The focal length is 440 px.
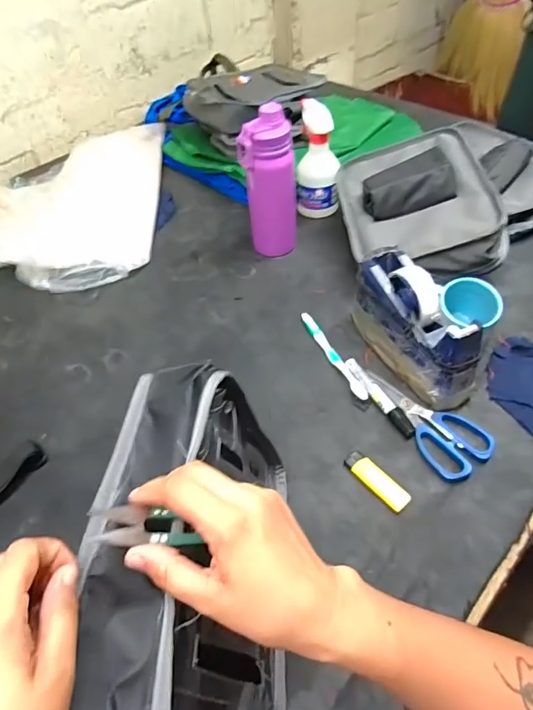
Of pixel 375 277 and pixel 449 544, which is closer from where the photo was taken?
pixel 449 544

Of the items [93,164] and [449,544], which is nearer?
[449,544]

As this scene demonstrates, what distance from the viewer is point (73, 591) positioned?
0.846 feet

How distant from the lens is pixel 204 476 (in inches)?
10.53

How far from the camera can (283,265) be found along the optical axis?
30.63 inches

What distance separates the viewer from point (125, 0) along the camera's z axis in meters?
1.039

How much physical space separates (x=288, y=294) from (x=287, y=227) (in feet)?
0.399

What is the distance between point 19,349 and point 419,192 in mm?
674

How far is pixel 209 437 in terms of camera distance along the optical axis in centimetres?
34.6

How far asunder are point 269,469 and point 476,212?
480 millimetres

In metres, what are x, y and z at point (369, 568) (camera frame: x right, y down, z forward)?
(0.103, 0.214, 0.445)

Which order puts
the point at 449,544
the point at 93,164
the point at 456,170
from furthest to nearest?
the point at 93,164 > the point at 456,170 > the point at 449,544

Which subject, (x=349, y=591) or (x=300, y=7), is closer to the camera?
(x=349, y=591)

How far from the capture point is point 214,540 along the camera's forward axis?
9.48 inches

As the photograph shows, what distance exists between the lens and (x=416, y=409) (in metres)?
0.562

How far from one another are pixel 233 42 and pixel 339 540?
1381 mm

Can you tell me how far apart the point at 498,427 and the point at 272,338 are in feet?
1.059

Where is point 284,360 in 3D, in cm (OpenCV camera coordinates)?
(2.6, 0.8, 63.9)

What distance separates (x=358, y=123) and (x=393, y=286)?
600 millimetres

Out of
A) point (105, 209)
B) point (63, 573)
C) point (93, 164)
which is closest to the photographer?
point (63, 573)

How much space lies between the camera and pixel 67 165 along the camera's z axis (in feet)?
3.324

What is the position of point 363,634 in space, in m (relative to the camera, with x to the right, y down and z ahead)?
(0.055, 0.156, 0.248)

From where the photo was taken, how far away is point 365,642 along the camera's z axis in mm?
246
